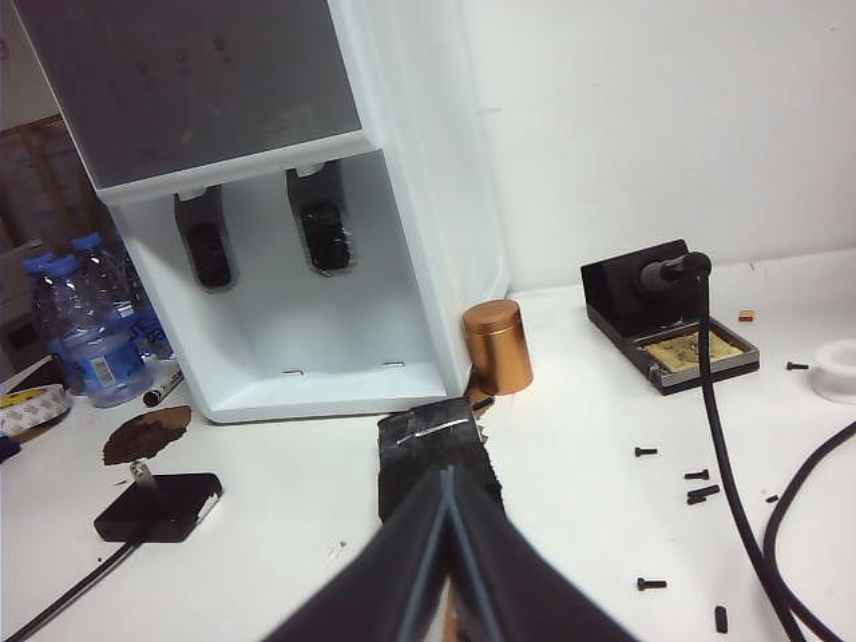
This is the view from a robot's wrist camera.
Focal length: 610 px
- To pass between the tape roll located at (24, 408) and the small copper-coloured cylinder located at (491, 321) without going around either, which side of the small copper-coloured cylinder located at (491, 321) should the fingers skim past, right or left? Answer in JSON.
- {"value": "left"}
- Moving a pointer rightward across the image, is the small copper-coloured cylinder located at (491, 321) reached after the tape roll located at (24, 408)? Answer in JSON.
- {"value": "yes"}
